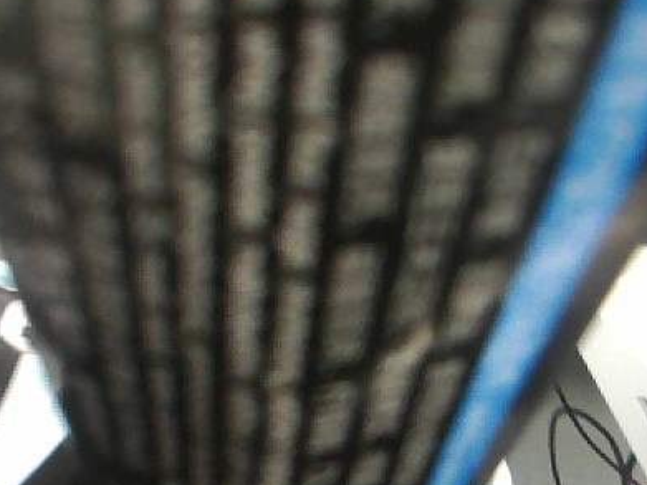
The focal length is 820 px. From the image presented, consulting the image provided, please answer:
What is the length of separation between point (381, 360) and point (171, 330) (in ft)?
0.045

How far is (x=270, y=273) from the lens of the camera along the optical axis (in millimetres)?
50

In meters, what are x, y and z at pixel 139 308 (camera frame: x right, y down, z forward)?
(-0.012, 0.004, 0.052)

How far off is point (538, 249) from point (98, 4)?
2.9 centimetres

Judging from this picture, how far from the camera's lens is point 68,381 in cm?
6.0

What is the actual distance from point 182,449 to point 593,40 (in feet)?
0.125

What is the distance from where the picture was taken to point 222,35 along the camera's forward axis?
4.3cm

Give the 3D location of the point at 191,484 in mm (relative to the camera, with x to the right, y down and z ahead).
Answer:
(-10, 18, 60)

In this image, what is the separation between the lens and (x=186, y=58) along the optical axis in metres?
0.044

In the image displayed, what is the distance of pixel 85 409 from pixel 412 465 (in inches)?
0.98

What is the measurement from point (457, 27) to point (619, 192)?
15 mm

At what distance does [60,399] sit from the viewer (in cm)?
6.3

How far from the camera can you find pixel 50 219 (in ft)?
0.164

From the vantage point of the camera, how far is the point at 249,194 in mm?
47

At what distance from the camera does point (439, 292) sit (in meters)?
0.050

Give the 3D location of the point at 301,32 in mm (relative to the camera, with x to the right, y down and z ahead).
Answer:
(-1, -11, 43)

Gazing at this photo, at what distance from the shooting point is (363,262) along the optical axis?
4.9 centimetres
